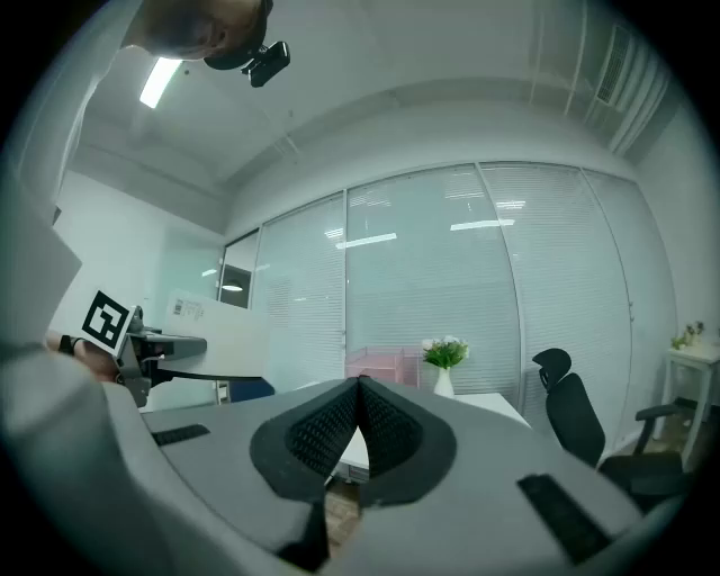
(1) distance from camera to the pink organizer at (383, 363), in m? Round it.
Solution: 0.9
(2) depth of point (343, 332)
In m, please. Round it.
Solution: 1.1
(3) Point (416, 359) is how far from the camera, in m? Round it.
Solution: 0.9
(4) What's the z-distance of point (250, 231) from the camera, in m? Round it.
Solution: 1.9
(5) Depth-wise, point (395, 221) or point (263, 233): which comes first?
Solution: point (395, 221)
(6) How far away from the viewer does point (259, 254) sit, in m? Round it.
Solution: 1.7
(7) Say the depth of point (250, 249). In m, please. Round it.
Solution: 1.9
(8) Tell me how far it is between the pink organizer at (383, 363) and point (259, 254). In m, please. Round it.
Solution: 1.7
